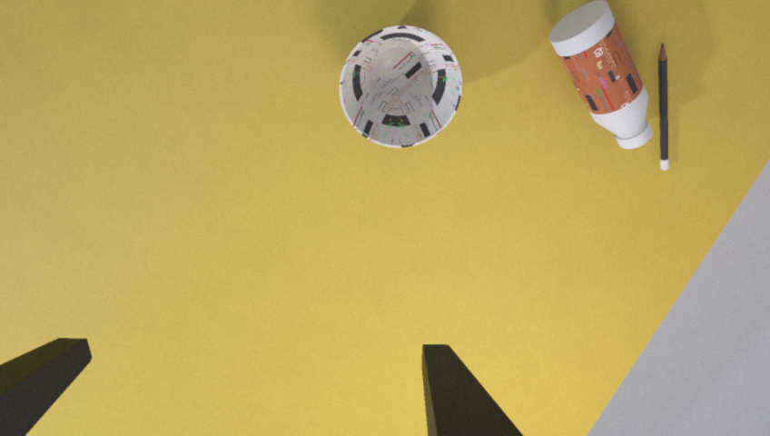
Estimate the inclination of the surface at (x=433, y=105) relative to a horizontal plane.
62 degrees
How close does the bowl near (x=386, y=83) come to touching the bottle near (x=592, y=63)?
8.7 centimetres
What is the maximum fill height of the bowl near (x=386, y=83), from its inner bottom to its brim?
5.3 centimetres
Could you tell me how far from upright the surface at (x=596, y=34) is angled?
84 degrees
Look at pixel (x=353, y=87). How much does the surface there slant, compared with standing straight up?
27 degrees
